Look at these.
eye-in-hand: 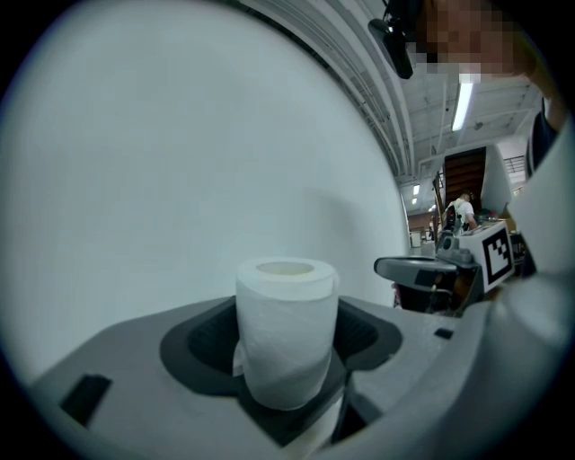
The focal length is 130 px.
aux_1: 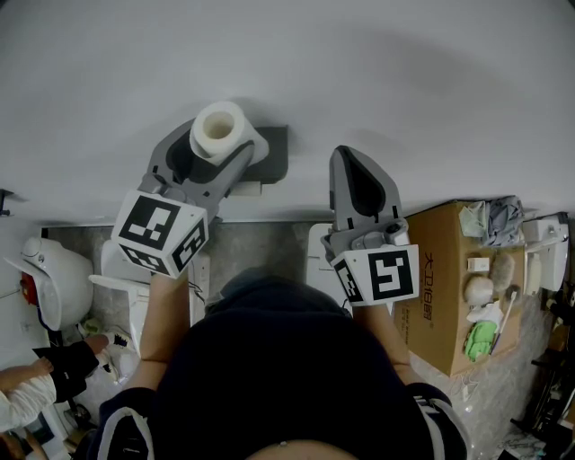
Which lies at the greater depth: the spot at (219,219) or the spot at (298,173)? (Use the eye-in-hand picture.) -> the spot at (298,173)
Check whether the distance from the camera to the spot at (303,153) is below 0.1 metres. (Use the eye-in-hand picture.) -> no
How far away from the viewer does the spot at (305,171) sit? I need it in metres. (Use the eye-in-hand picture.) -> 0.228 metres
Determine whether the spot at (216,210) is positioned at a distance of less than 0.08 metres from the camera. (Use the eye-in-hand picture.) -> no
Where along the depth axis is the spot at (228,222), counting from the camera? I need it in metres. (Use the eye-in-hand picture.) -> 0.129 metres
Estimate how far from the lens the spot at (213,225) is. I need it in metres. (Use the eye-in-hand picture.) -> 0.119 metres
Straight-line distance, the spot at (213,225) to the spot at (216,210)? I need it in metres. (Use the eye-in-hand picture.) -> 0.015 metres
